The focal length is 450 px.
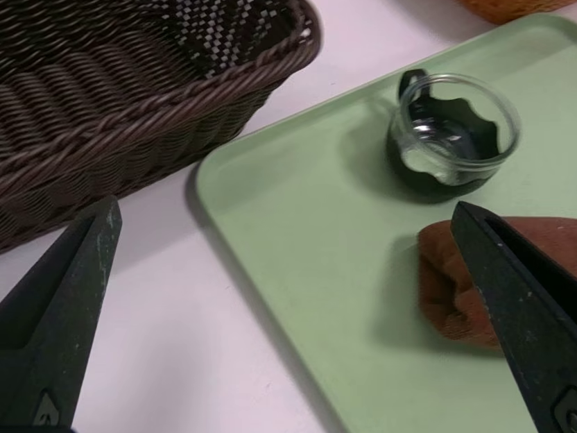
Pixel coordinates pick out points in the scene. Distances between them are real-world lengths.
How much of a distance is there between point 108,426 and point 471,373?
198 millimetres

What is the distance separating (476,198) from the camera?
1.048ft

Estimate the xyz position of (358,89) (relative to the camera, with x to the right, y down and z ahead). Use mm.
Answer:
(53, -97, 350)

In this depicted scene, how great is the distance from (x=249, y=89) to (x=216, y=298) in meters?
0.121

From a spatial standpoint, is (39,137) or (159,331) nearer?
(159,331)

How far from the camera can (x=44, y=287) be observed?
8.4 centimetres

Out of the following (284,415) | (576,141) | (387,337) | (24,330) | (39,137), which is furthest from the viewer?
(576,141)

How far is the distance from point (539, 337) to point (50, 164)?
0.181 meters

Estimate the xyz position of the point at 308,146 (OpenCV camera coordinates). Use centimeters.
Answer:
(1.4, -5.1, 32.7)

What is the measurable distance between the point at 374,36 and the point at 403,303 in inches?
9.77

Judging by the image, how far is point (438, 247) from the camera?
260 mm

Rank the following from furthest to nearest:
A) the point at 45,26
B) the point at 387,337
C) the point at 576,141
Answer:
the point at 576,141
the point at 45,26
the point at 387,337

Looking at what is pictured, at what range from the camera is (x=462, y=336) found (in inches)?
9.03

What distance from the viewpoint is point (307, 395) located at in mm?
241

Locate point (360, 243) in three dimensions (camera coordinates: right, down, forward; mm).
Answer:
(45, 17, 290)

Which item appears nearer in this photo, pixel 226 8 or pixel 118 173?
pixel 118 173

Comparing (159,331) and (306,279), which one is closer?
(159,331)

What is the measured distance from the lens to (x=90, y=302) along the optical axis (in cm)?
9.6

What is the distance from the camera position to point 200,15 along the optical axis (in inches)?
12.64

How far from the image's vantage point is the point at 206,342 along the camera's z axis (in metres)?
0.249

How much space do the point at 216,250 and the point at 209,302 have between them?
0.113ft

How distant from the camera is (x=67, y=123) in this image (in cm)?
30.1

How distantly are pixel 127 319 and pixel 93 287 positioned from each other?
164 millimetres
